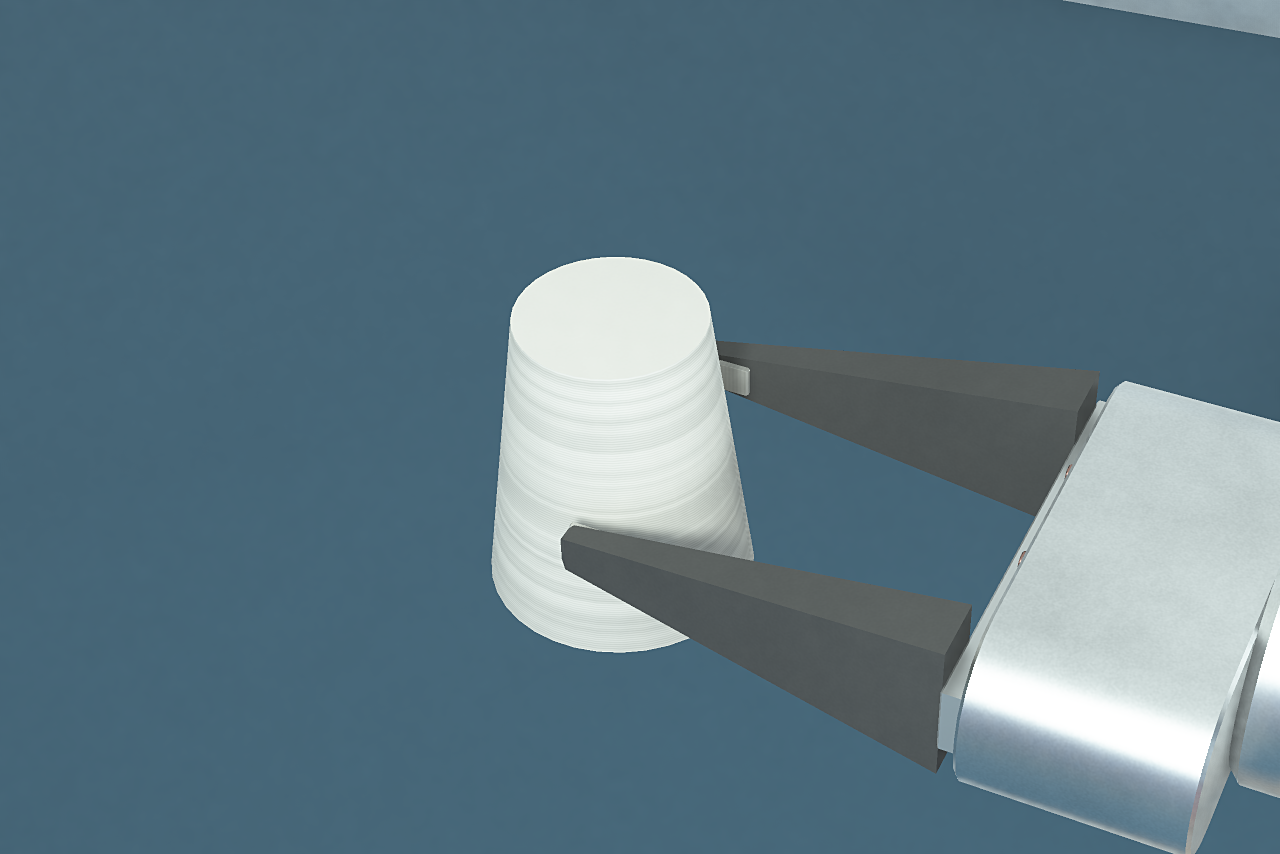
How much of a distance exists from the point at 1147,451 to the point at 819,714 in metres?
1.626

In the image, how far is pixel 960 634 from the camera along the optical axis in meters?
0.540

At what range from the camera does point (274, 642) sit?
7.314 feet

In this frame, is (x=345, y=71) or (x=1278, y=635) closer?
(x=1278, y=635)

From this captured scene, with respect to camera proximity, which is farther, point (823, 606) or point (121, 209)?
point (121, 209)

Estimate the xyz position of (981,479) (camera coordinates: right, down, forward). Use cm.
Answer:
(9.0, 1.4, 62.2)

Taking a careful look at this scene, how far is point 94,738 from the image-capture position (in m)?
2.130

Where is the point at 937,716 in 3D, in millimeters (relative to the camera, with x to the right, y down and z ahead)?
(68, 66, 544)

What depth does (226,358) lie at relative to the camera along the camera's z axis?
255.3cm

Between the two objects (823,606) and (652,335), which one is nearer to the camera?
(823,606)

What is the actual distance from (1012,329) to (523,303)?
82.15 inches

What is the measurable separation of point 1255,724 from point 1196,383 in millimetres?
2099

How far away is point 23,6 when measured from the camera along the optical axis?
10.175 ft

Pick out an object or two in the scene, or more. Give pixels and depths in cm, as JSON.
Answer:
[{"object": "cup", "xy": [610, 442], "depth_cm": 58.5}]

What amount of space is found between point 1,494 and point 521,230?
69.4cm

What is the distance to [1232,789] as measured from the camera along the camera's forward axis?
2.127m

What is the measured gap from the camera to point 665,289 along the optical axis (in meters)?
0.601

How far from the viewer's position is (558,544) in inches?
23.86
